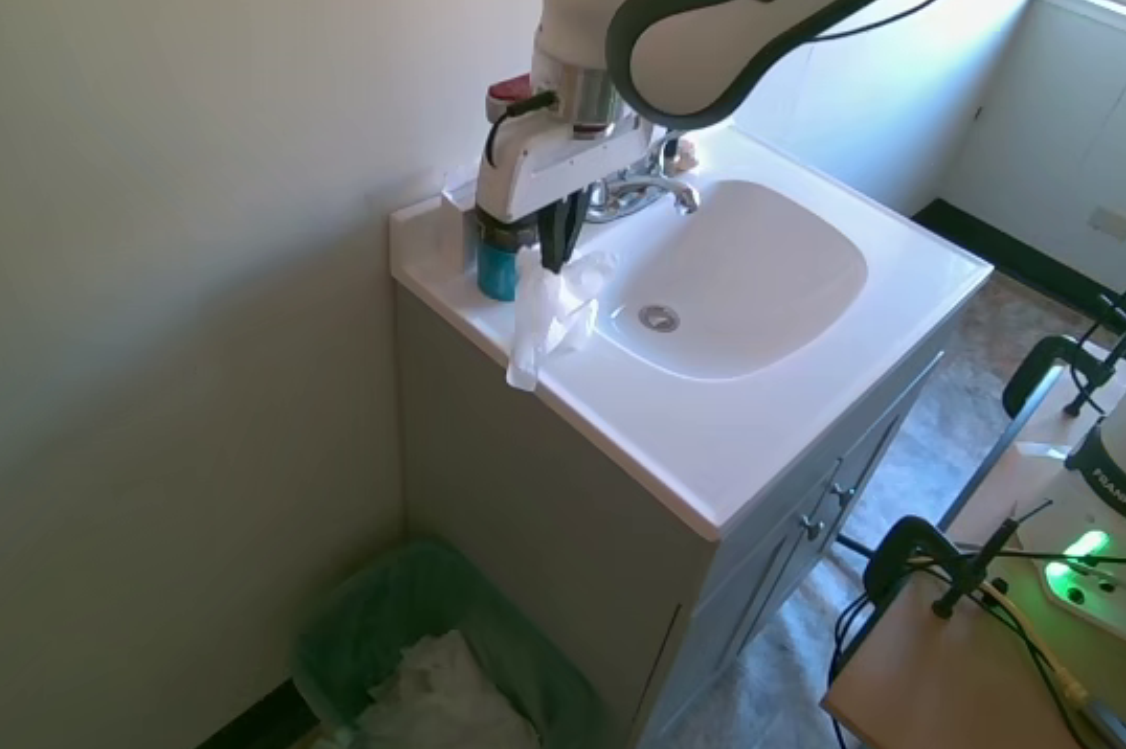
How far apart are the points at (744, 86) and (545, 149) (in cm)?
18.8
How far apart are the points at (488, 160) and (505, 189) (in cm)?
2.7
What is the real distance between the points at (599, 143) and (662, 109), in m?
0.183
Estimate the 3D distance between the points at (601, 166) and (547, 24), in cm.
14.4
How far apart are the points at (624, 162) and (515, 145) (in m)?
0.157
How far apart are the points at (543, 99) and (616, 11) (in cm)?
9.0
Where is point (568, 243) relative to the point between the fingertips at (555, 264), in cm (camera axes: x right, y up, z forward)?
1.3, 1.8, -2.4
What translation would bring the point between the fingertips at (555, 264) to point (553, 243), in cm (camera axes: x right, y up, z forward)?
0.0, 1.7, -3.3
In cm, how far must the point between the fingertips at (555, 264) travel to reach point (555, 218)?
6.9
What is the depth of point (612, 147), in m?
0.739
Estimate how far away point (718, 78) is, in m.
0.527
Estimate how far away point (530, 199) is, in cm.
68.5
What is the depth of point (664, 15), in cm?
51.6
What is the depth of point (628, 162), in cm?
77.4
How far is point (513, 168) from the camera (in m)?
0.646
